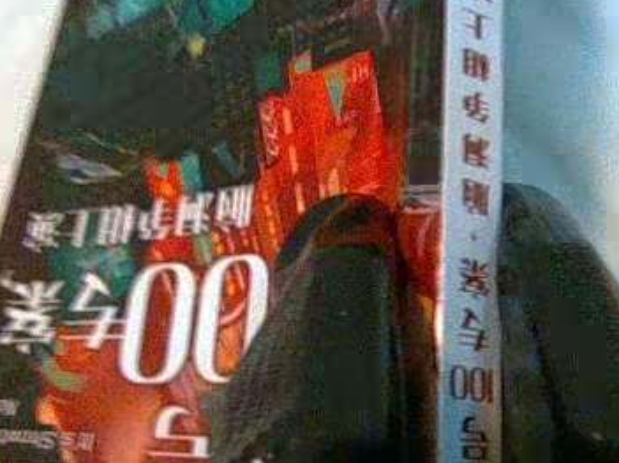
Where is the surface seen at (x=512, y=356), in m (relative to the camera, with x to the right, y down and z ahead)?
(0.021, 0.013, 0.073)

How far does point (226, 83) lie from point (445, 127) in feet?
0.27

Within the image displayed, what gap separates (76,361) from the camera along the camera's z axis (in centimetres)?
15.4

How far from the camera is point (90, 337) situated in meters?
0.15

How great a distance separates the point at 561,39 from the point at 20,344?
0.13m

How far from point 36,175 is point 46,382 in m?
0.05

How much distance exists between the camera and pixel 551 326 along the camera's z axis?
6.7 cm

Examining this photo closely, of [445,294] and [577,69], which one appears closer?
[445,294]

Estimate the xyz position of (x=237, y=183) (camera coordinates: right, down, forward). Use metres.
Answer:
(-0.014, -0.010, 0.146)

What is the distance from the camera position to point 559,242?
77 millimetres

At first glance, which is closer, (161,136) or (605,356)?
(605,356)

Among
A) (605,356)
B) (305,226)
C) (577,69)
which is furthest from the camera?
(577,69)

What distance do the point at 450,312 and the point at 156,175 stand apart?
0.317 feet

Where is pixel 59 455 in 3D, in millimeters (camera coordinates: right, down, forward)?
(-48, 42, 150)

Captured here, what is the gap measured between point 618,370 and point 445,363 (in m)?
0.02

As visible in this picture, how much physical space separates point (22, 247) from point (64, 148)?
0.03 meters

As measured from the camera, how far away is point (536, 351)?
0.07 m

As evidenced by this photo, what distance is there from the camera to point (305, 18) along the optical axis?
14.4 centimetres

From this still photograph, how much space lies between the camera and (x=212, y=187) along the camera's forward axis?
0.15 metres

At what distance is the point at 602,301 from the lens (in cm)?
6.8

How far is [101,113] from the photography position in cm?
17.6

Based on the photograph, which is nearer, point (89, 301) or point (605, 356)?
point (605, 356)

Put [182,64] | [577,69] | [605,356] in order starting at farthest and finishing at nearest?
[182,64] → [577,69] → [605,356]
